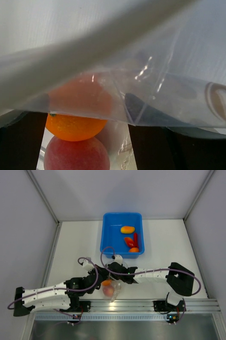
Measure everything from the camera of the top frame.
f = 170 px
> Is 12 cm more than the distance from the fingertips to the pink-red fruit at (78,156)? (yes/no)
Yes
